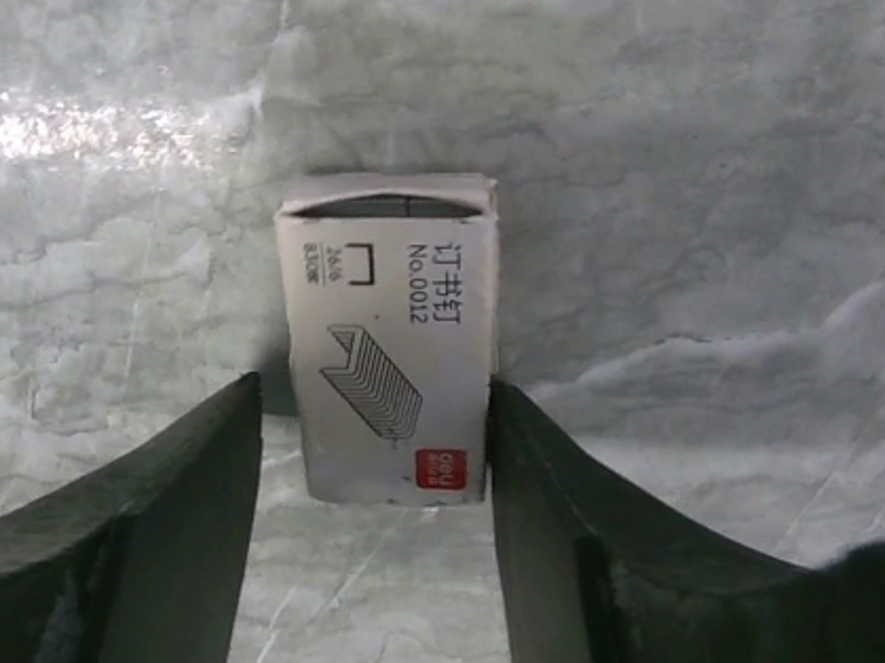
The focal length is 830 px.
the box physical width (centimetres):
3
